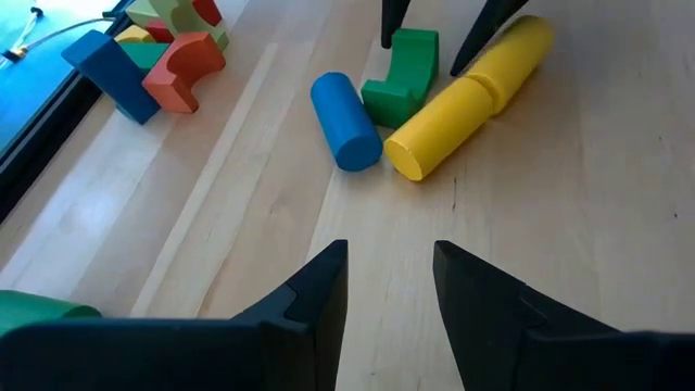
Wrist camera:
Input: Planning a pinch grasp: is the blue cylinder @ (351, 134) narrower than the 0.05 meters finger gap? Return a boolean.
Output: True
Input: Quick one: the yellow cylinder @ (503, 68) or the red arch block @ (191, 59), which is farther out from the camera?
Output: The red arch block.
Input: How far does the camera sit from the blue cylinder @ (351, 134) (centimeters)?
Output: 19.4 centimeters.
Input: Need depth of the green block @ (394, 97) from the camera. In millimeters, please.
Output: 208 millimeters.
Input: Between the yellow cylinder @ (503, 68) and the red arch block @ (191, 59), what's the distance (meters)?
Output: 0.234 meters.
